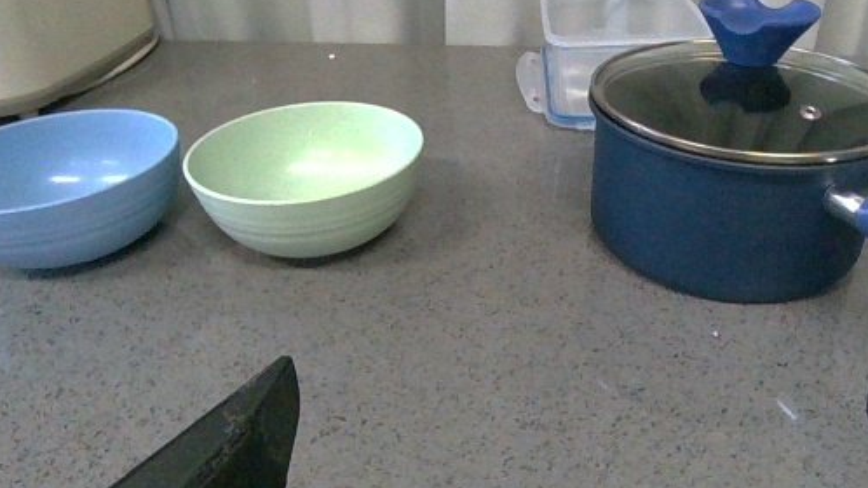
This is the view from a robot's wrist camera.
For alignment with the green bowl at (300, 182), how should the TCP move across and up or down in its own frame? Left 14.8 cm, down 13.5 cm
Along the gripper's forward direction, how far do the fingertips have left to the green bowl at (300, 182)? Roughly 32.8 cm
